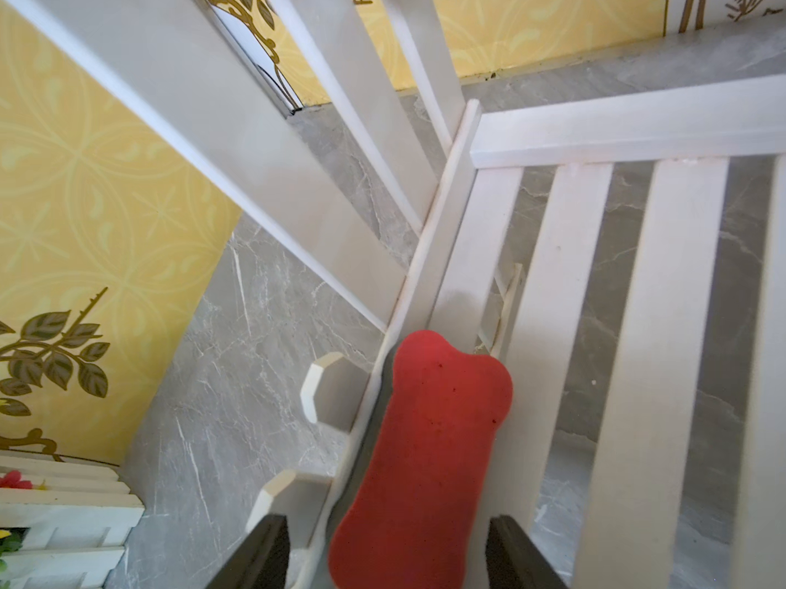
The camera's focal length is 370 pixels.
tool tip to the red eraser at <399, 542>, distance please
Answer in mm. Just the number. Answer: 10
